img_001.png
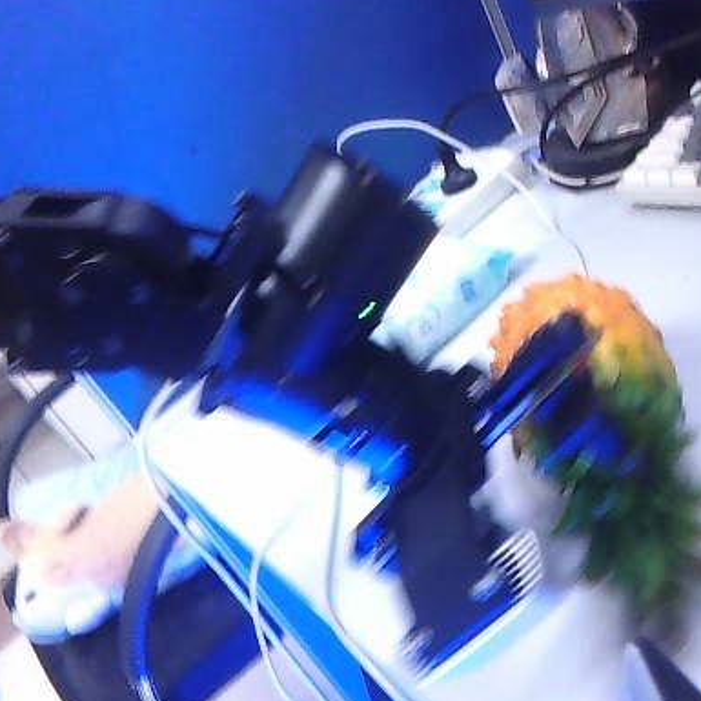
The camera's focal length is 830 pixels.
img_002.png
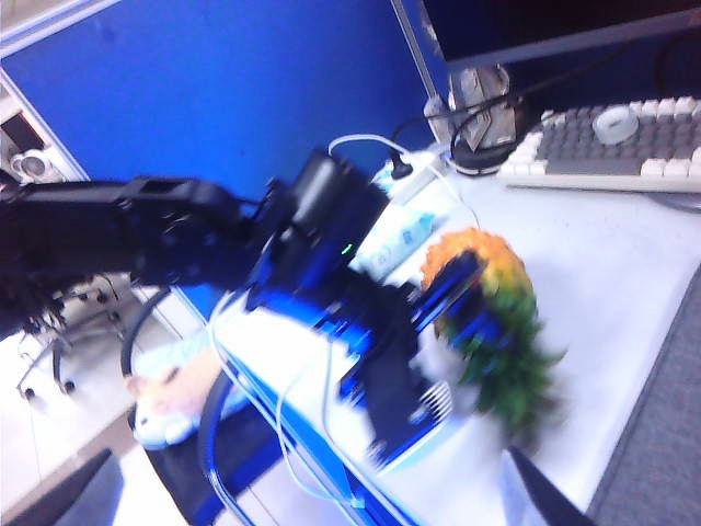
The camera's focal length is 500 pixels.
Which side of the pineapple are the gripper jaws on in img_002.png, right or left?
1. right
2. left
2
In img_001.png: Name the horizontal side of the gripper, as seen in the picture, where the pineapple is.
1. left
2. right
2
